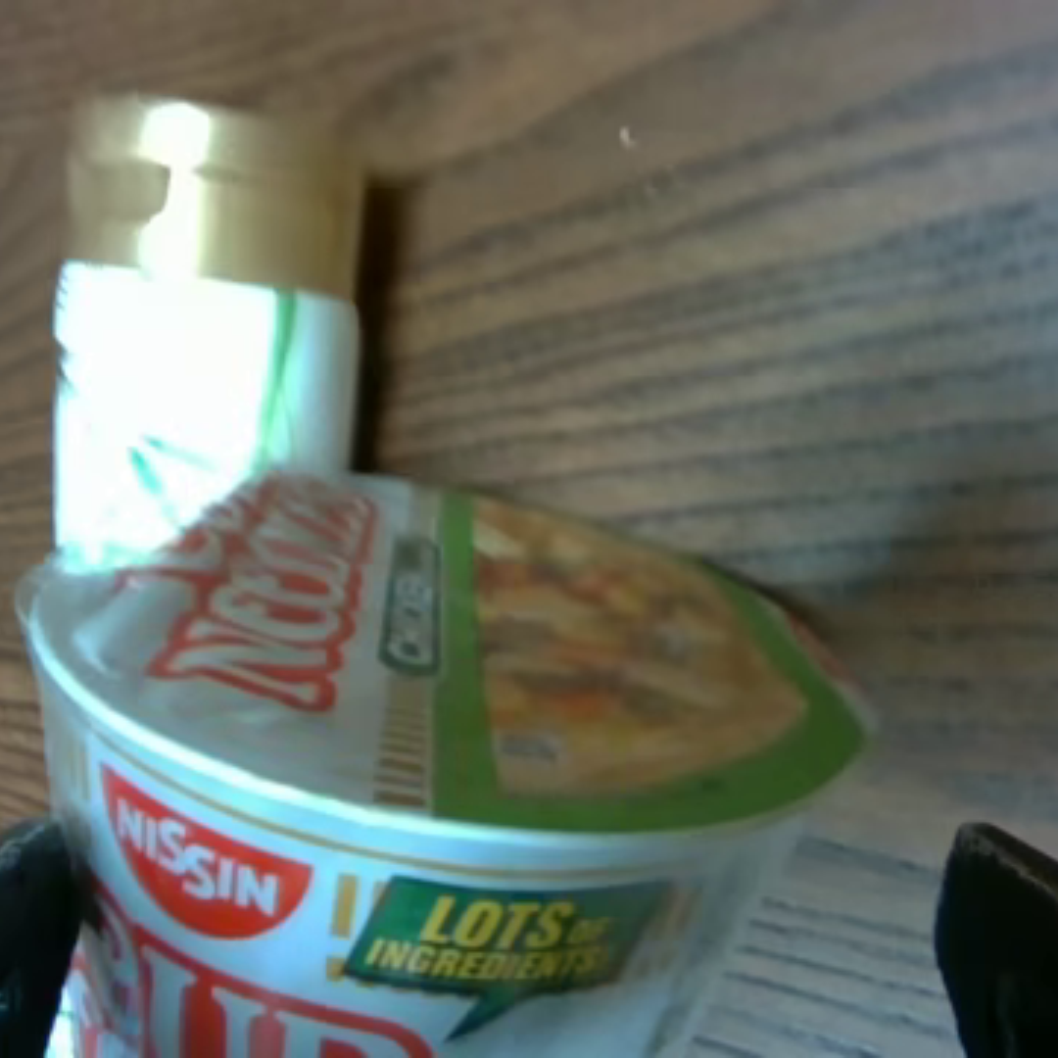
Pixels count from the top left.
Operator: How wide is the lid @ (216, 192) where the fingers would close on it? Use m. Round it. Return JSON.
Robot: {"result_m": 0.03}
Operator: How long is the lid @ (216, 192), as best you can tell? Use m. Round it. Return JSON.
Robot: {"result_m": 0.05}
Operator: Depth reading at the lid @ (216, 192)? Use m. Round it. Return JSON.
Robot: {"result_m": 0.15}
